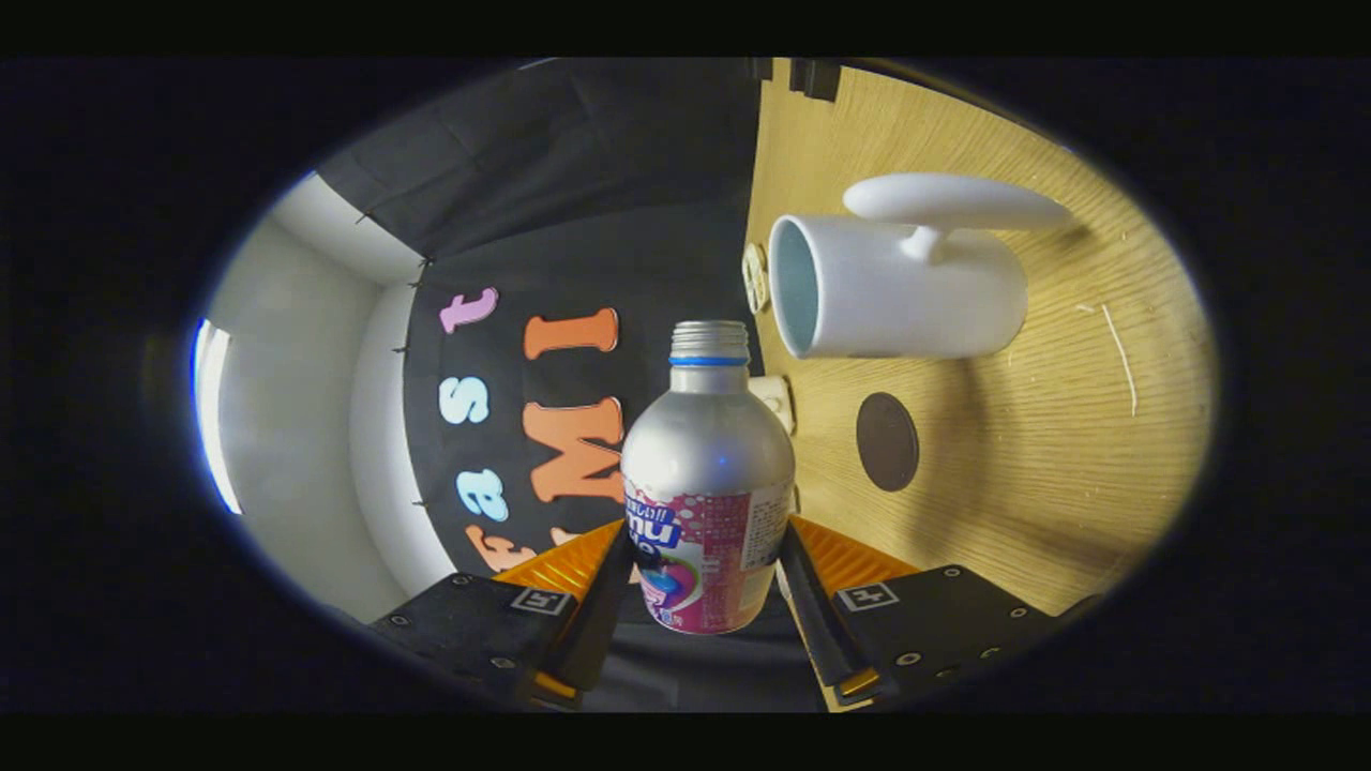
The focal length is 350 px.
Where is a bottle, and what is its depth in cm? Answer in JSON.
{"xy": [707, 464], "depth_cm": 10.0}
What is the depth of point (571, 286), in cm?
73.6
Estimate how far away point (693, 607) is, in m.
0.111
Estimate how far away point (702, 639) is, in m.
0.757
